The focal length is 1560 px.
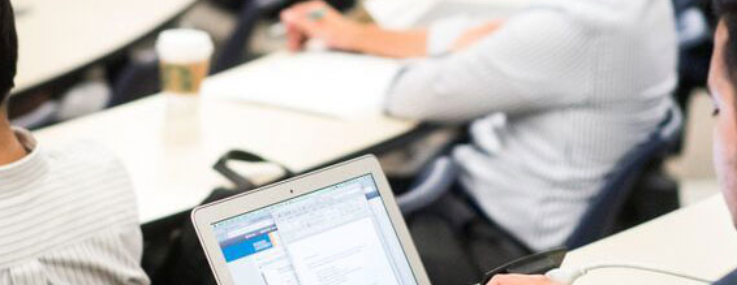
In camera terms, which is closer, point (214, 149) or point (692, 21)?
point (214, 149)

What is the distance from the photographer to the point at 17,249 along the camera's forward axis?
191 cm

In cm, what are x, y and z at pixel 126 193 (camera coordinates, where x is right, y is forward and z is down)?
(-32, 208, 7)

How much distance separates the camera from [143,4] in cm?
416

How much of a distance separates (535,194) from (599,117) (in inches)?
7.4

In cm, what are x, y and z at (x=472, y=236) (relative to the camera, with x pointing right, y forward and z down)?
(20, 298, 18)

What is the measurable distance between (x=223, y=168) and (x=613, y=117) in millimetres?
808

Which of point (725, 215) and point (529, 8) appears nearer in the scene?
point (725, 215)

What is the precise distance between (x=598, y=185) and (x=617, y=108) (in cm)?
15

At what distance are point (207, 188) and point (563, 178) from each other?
695mm

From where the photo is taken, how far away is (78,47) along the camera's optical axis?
371 centimetres

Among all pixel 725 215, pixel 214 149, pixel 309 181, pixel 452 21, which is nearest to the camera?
pixel 309 181

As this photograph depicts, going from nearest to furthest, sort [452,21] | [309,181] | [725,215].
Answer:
1. [309,181]
2. [725,215]
3. [452,21]

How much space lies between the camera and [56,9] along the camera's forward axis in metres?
4.08

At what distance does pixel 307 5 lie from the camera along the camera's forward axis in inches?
142

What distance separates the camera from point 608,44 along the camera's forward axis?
2887mm

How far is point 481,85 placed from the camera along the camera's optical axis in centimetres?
292

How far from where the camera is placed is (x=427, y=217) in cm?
295

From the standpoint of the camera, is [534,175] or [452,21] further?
[452,21]

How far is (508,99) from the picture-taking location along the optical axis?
9.60ft

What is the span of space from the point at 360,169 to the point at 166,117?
4.07 feet

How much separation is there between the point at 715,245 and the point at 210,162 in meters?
0.96

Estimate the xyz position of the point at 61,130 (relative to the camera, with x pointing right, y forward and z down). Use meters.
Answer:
(-0.58, 2.95, -0.02)
